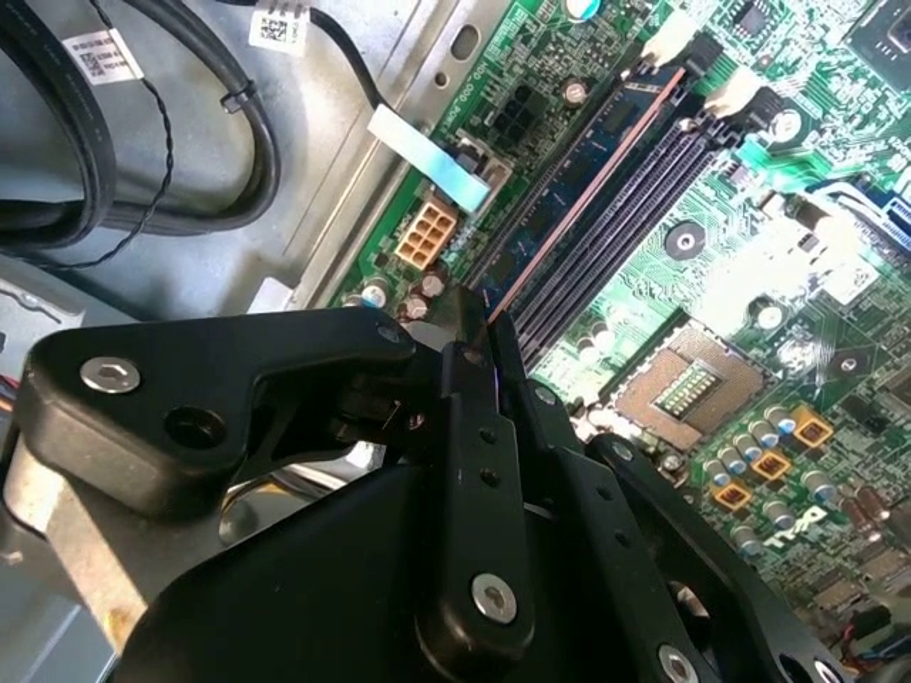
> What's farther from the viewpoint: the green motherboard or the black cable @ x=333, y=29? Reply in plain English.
Looks like the green motherboard.
